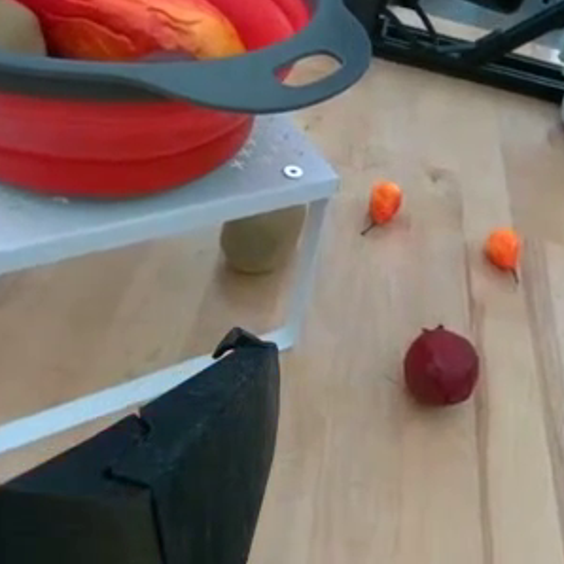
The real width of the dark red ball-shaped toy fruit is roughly 4.4 cm.
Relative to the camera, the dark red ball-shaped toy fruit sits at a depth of 36.8 cm.
